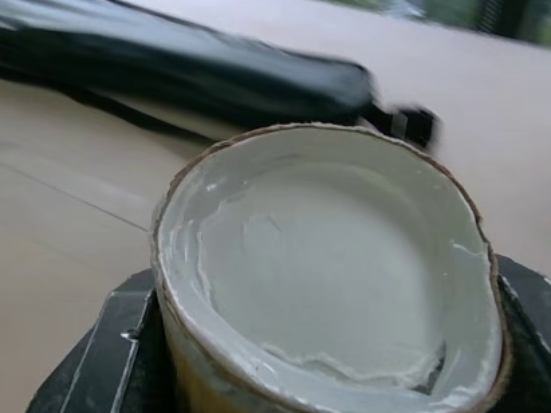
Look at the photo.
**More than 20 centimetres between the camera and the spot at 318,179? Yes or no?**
no

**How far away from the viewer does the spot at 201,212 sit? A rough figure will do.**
Maybe 8 centimetres.

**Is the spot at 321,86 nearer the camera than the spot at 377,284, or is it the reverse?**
That would be the spot at 377,284.

